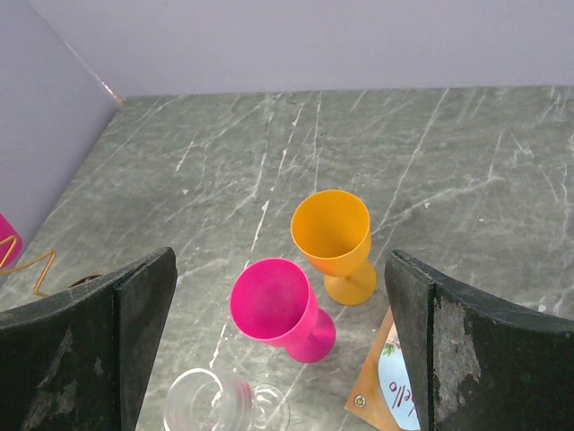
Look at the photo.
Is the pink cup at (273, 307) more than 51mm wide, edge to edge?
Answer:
Yes.
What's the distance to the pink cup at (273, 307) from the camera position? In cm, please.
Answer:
41.3
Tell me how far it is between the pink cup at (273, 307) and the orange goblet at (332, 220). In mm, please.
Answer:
123
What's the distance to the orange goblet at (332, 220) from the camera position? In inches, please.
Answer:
16.6
